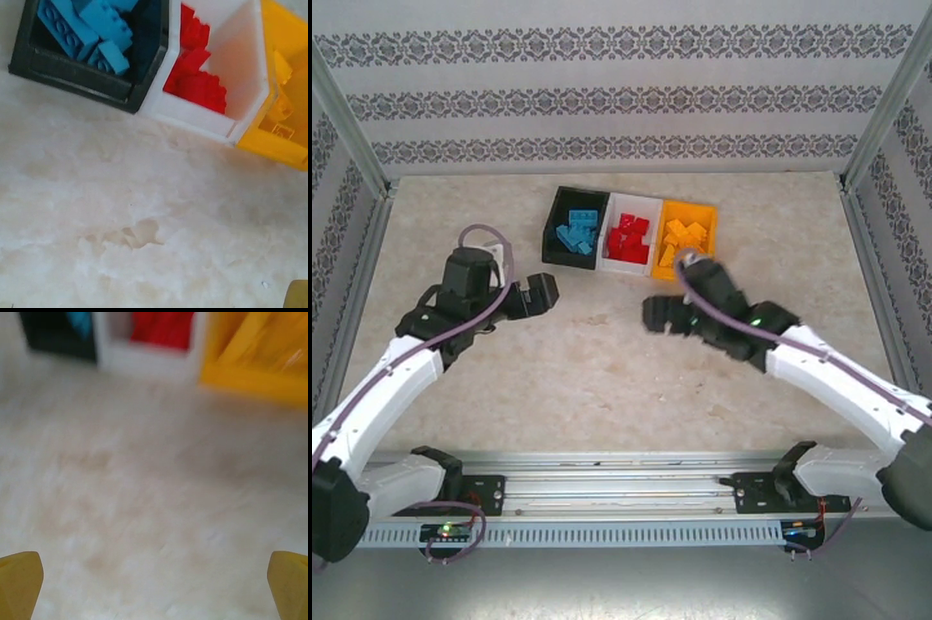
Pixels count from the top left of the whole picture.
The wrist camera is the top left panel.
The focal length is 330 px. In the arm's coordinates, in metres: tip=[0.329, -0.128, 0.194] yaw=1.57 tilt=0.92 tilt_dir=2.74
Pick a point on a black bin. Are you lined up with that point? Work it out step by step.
Black bin: pixel (87, 72)
Going straight down, the gripper lands at: (9, 296)
Offset right in the picture: about 0.034 m
Offset up in the picture: about 0.182 m
Picture right, in the arm's axes = (cos(yaw), sin(yaw)) = (cos(1.57), sin(1.57)) = (0.001, 1.000)
Picture up, in the arm's axes = (-sin(yaw), cos(yaw)) = (-1.000, 0.001)
Move = offset right * picture right + offset up * picture up = 0.034 * (0.001, 1.000) + 0.182 * (-1.000, 0.001) = (-0.182, 0.034) m
New position = tip + move = (0.329, -0.128) + (-0.182, 0.034) = (0.147, -0.094) m
Distance to move = sqrt((-0.182)^2 + 0.034^2) = 0.185 m
Lined up (within 0.02 m)? 0.185 >= 0.02, so no
